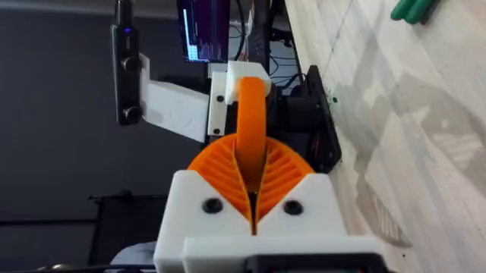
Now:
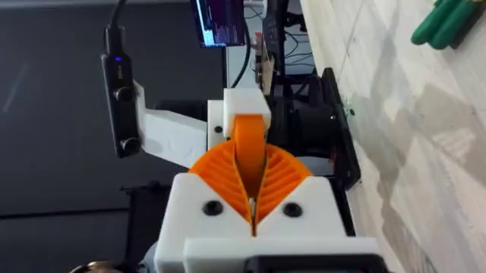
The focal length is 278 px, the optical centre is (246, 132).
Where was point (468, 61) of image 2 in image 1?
[435, 33]
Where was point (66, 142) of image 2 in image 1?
[33, 146]
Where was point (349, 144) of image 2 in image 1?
[331, 129]
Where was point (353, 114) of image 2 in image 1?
[336, 102]
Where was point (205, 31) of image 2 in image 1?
[190, 46]
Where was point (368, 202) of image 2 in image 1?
[348, 178]
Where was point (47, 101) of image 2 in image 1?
[17, 102]
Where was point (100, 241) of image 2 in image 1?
[59, 254]
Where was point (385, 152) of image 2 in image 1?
[365, 127]
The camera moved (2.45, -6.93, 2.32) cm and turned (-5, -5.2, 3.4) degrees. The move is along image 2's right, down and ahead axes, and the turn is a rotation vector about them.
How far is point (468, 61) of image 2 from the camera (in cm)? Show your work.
In image 1: (435, 33)
Lens distortion: small
With the camera's turn undone = (435, 33) rotated by (5, 5.2, -3.4) degrees = (475, -17)
Disparity in y = -17 − 61 = -78 px
Pixels from centre = -17 − 132 = -149 px
Depth = (focal length × move down − pixels from centre × move ahead) / disparity = (278 × (-6.93) − (-149) × 2.32) / (-78) = (-1926.54 − (-345.68)) / (-78) = -1580.86 / (-78) = 20.3 cm
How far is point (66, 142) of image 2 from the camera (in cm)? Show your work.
In image 1: (33, 146)
Lens distortion: small
With the camera's turn undone = (33, 146) rotated by (5, 5.2, -3.4) degrees = (71, 133)
Disparity in y = 133 − 142 = -9 px, too small to triangulate
Depth ≈ 205.0 cm
